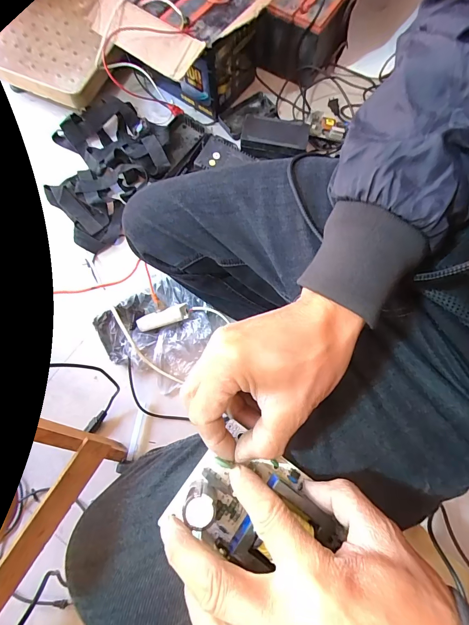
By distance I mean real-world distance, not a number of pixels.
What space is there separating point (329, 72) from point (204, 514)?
3.758 feet

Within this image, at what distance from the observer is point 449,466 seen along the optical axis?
0.272 meters

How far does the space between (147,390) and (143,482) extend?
0.468m

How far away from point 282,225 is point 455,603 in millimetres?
335

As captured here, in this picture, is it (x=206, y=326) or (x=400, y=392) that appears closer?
(x=400, y=392)

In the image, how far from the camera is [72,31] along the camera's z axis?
32.74 inches

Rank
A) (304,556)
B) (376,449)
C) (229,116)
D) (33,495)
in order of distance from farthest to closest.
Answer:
(229,116)
(33,495)
(376,449)
(304,556)

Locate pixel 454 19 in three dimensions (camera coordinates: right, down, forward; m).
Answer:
(0.136, -0.182, 0.205)

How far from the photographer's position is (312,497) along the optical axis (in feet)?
0.736

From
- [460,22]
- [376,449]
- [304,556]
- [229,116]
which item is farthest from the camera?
[229,116]

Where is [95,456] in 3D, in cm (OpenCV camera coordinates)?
(-25.6, 26.5, 61.3)

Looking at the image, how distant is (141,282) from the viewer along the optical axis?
73.5 cm

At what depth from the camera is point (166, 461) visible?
11.29 inches

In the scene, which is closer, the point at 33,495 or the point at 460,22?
the point at 460,22

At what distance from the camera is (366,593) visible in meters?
0.156

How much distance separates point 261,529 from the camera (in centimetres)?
19.2

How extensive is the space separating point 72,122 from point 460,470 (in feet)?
3.361

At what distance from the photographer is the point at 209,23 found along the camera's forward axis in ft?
2.362

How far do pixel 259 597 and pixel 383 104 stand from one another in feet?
1.025

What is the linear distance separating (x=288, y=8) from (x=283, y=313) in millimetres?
909

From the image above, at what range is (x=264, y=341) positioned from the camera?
0.699 ft

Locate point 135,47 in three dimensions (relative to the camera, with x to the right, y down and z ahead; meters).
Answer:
(-0.218, -0.582, 0.728)

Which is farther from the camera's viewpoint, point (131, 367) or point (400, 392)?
point (131, 367)
